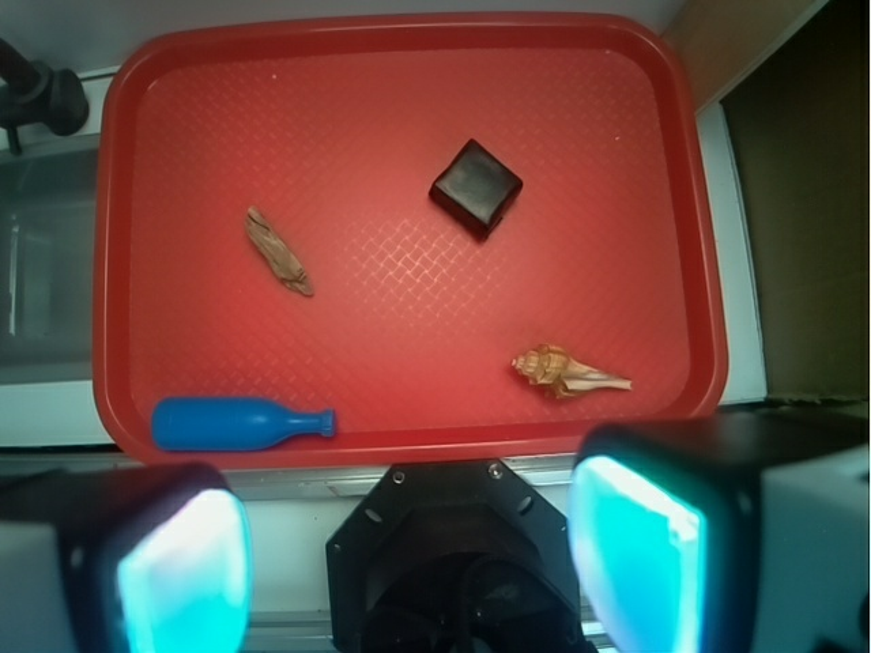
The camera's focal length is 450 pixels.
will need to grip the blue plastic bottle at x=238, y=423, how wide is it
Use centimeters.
About 3.3 centimeters across.
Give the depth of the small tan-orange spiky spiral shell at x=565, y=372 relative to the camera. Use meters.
Maybe 0.292 meters.
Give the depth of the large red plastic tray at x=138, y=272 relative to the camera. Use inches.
I'd say 12.1 inches.
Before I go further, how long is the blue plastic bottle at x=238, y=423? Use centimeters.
Estimated 11.7 centimeters.
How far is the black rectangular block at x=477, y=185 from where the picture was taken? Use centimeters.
29.8 centimeters or so.
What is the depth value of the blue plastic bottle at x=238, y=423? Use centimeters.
The depth is 27.6 centimeters.
